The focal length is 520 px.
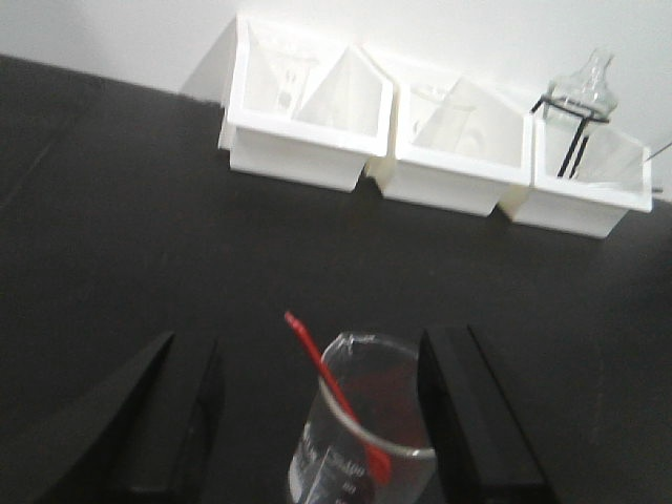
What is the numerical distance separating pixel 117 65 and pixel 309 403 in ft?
1.680

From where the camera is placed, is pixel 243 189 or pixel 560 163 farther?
pixel 560 163

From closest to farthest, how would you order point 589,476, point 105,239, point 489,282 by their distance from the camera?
point 589,476 < point 105,239 < point 489,282

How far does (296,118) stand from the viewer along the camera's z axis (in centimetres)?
60.8

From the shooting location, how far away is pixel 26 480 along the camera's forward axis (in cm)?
6.8

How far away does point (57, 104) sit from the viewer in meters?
0.522

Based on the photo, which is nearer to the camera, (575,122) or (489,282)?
(489,282)

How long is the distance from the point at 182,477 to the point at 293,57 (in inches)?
22.96

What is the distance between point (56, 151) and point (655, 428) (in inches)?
19.51

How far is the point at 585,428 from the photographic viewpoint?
333mm

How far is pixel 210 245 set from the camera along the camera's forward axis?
1.262 ft

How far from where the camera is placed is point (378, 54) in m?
0.669

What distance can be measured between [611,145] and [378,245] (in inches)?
14.51

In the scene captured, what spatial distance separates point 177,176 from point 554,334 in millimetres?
341

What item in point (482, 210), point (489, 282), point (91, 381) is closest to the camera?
point (91, 381)

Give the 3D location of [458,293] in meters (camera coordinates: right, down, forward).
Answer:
(0.111, 0.052, 0.425)

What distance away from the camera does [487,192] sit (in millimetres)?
559

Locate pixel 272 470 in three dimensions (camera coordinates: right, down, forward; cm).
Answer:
(-2.2, 10.8, 23.6)

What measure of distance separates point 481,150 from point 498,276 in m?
0.179

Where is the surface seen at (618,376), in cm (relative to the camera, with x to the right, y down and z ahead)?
(22.0, 10.8, 38.7)

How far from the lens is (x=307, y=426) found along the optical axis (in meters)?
0.198

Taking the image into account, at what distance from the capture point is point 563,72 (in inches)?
28.83

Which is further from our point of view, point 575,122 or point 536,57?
point 536,57
